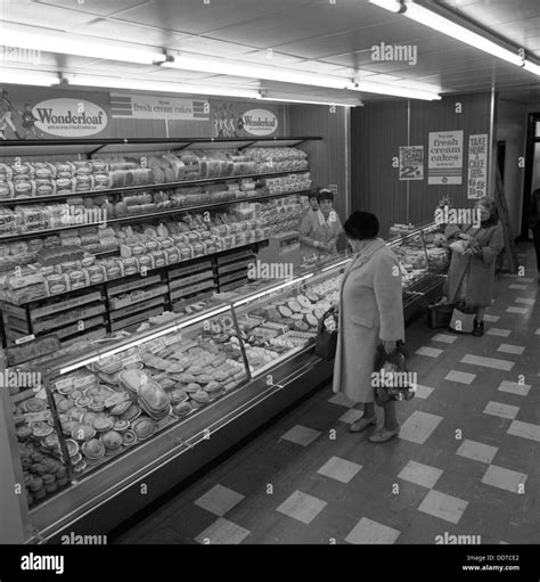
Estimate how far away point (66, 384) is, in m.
3.343
